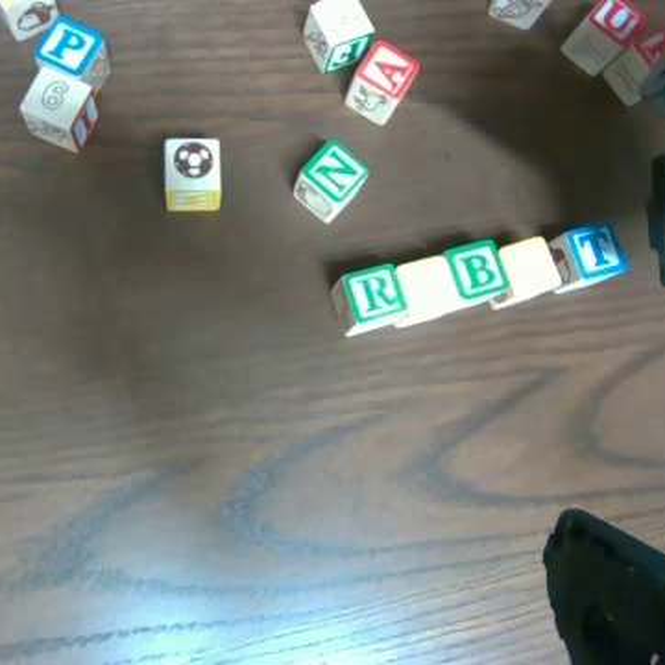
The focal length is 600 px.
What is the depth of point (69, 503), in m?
0.314
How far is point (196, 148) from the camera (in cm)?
32.5
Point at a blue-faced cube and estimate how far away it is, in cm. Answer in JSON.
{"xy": [71, 52], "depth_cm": 32.9}
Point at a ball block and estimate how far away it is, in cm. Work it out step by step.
Pixel: (588, 250)
Edge pixels: (554, 265), (622, 248)
Size in the image = √((622 − 554)² + (265 − 248)²) = 70 px
Real size ≈ 3.8 cm
Depth = focal length × real size / size in the image = 600 × 3.8 / 70 = 32.6 cm
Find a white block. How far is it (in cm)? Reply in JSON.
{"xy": [608, 28], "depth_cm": 36.8}
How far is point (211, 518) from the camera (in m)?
0.319
